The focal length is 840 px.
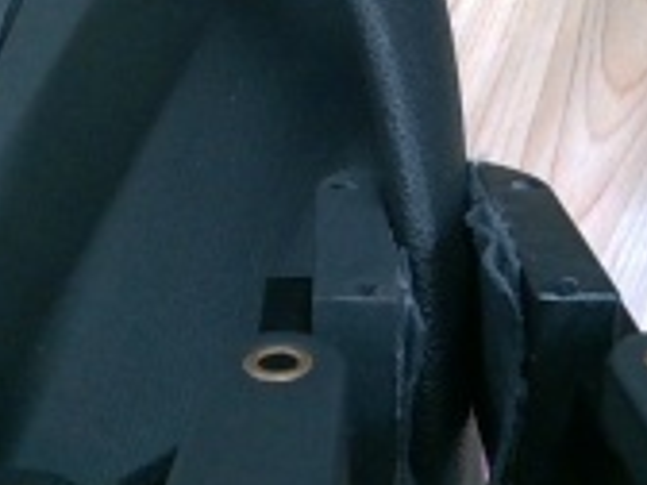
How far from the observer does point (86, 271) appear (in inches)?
5.63

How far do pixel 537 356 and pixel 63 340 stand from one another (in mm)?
89

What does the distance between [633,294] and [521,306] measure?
0.125 m

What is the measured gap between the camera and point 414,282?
92mm

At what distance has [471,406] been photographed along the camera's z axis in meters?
0.092

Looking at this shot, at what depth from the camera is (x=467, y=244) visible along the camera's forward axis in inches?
3.83

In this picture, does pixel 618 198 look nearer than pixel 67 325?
No

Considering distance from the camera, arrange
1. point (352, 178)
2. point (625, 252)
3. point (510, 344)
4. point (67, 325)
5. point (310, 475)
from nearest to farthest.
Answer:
1. point (310, 475)
2. point (510, 344)
3. point (352, 178)
4. point (67, 325)
5. point (625, 252)

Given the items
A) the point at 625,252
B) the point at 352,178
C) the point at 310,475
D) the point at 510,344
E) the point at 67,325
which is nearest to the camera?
the point at 310,475

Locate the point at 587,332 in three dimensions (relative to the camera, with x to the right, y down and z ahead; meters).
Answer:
(0.025, 0.008, 0.077)

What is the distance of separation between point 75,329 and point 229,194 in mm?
34

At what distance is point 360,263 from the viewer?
8.5 centimetres

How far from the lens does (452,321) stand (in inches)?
3.64

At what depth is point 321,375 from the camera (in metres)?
0.073

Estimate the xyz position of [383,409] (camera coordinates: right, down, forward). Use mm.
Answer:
(6, 16, 80)

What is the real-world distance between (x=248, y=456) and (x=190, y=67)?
10.1 centimetres

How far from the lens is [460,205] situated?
9.9 cm

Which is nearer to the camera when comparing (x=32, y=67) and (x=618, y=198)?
(x=32, y=67)

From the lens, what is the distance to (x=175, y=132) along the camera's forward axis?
14.8 cm

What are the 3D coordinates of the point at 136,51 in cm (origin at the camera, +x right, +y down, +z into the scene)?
(-3.4, -3.5, 15.2)

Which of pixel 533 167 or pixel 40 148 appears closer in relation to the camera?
pixel 40 148

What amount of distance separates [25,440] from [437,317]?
0.077 meters
